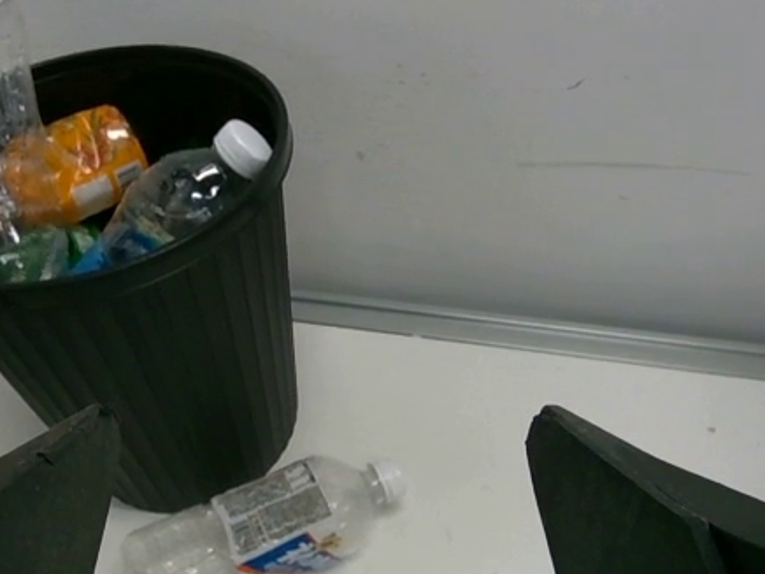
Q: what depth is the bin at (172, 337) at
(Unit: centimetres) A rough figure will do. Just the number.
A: 38
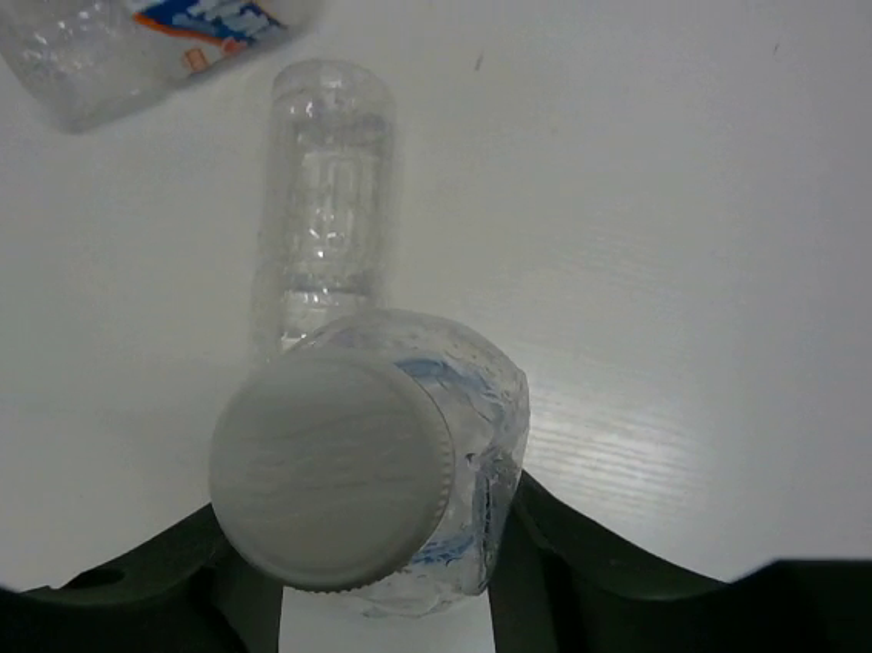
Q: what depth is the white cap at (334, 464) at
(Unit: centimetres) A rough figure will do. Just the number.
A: 8
